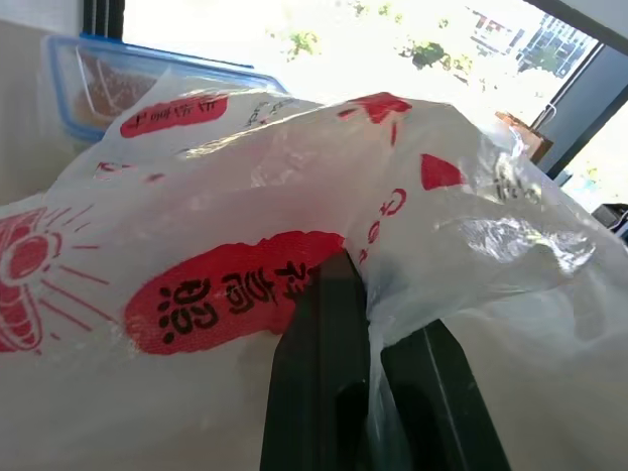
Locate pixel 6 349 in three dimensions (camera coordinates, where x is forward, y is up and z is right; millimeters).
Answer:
(100, -29, -79)

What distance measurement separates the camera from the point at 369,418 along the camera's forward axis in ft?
0.21

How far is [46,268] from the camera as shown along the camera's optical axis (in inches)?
4.16

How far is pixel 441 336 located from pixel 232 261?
0.06 m

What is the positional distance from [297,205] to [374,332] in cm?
4.8

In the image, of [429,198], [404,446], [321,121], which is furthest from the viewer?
[321,121]

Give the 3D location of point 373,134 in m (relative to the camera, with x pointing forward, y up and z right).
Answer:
(0.108, 0.028, 0.016)

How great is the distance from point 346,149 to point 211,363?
66 millimetres

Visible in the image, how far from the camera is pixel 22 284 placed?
10.5 centimetres

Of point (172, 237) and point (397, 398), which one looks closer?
point (397, 398)

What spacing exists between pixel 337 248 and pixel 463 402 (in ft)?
0.17

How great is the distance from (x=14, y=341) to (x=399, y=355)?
98 millimetres

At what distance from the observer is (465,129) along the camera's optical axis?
3.89 inches

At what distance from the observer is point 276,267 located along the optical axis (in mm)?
101

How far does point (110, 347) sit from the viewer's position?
0.10 metres

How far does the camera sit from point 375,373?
0.208ft

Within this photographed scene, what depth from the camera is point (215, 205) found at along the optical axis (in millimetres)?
107

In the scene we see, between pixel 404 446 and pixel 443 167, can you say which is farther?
pixel 443 167

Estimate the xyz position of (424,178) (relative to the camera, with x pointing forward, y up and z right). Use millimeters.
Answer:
(90, 13, 25)

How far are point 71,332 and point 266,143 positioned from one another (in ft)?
0.24

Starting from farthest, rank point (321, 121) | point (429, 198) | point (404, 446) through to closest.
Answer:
point (321, 121), point (429, 198), point (404, 446)

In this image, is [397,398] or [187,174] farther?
[187,174]

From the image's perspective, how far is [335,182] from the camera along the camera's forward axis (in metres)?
0.11
